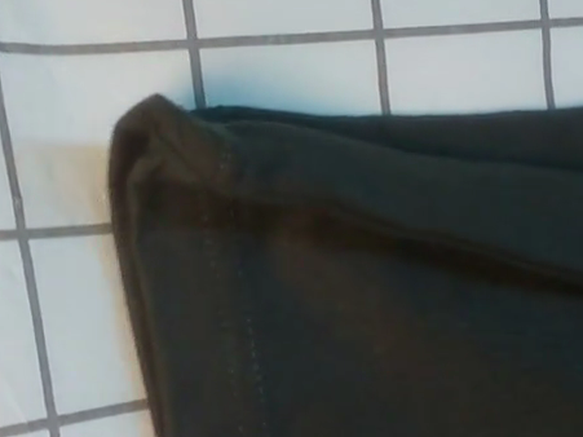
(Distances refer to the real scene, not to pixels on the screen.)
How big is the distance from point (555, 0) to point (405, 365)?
0.101m

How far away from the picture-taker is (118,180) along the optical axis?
0.247m

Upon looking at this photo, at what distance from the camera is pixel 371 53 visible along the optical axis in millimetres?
275

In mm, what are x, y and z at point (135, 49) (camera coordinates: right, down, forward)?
(-33, -36, 254)

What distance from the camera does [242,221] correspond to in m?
0.254

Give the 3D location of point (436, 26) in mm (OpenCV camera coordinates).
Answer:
(34, -45, 282)

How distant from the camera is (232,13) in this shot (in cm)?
26.3

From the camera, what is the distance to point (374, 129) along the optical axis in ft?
0.887

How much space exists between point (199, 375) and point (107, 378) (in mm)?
19

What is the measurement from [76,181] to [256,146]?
39 millimetres

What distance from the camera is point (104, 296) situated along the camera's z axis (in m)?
0.244

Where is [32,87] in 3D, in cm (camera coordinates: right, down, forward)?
(-5.3, -2.7, 24.4)

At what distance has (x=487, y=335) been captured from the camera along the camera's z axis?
10.75 inches

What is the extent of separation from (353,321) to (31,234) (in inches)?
2.87

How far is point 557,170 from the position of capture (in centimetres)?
28.4

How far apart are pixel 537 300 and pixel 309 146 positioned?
2.70 inches

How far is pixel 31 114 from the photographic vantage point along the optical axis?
24.4 cm

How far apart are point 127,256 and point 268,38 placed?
0.060 meters
